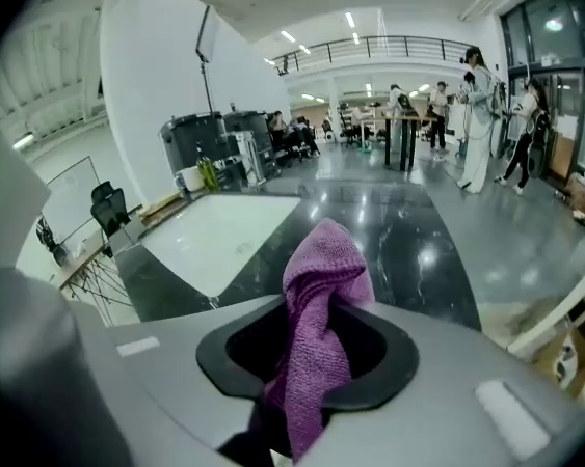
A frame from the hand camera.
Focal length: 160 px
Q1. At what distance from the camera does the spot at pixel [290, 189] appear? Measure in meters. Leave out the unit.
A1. 0.43

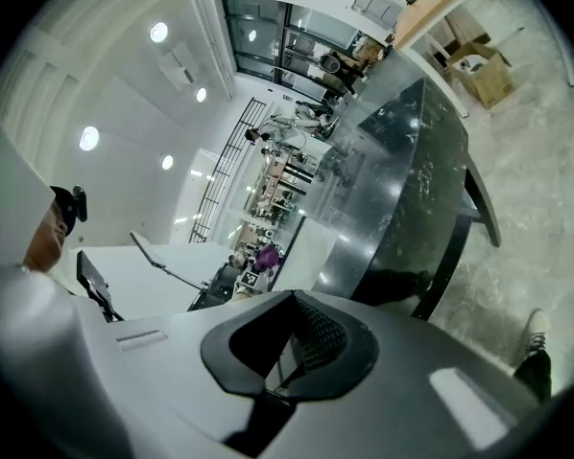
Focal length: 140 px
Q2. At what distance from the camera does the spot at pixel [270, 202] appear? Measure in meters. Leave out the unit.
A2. 4.57

